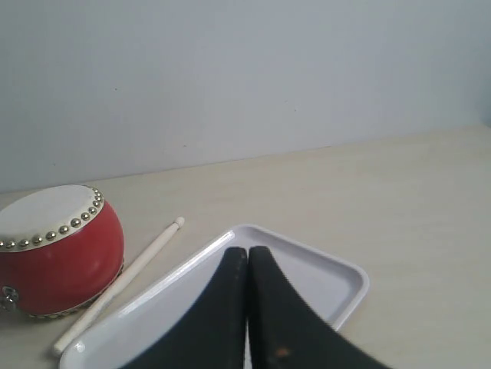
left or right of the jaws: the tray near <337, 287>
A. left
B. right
B. right
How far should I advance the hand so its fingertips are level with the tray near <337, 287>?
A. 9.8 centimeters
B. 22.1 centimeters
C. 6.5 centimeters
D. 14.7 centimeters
B. 22.1 centimeters
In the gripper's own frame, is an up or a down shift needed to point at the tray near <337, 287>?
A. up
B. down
B. down
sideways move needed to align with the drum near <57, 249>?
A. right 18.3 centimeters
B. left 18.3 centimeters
B. left 18.3 centimeters
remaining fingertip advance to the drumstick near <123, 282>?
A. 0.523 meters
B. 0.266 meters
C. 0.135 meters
B. 0.266 meters
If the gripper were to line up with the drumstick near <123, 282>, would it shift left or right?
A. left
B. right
A. left
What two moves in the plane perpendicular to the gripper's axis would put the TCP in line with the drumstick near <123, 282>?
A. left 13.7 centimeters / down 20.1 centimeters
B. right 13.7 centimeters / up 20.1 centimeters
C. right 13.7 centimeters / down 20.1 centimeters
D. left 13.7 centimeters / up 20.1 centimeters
A. left 13.7 centimeters / down 20.1 centimeters
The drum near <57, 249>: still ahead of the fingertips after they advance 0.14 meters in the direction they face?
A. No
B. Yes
B. Yes
